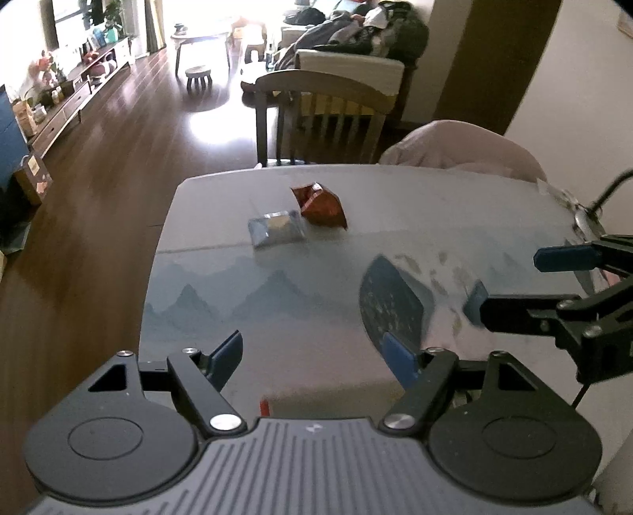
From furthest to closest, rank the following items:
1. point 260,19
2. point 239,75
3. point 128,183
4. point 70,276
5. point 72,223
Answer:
point 260,19 → point 239,75 → point 128,183 → point 72,223 → point 70,276

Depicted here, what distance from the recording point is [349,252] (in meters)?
0.465

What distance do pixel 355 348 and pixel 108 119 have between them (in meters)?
2.863

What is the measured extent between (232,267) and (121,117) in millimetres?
2591

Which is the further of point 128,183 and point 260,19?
point 260,19

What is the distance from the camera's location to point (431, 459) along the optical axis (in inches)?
1.86

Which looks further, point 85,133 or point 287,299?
point 85,133

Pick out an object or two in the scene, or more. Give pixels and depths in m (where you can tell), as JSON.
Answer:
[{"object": "silver-blue snack packet", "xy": [276, 228], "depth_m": 0.456}, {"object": "red snack packet", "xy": [321, 206], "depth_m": 0.445}, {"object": "wooden chair", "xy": [324, 115]}, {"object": "pink-covered chair", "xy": [463, 146], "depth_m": 0.765}, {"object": "grey table", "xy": [301, 309], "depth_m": 0.402}]

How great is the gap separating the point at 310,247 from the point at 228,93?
2.493 m

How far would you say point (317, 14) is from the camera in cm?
237.0

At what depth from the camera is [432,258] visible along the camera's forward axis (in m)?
0.480

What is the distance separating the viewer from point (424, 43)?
1476mm

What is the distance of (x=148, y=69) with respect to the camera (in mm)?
2681

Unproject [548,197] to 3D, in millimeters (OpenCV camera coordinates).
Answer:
(711, -204, 674)

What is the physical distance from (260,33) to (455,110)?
2959 mm

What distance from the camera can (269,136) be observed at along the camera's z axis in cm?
194.2

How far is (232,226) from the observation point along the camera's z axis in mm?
468

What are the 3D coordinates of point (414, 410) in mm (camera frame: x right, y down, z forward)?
(25, 36, 65)
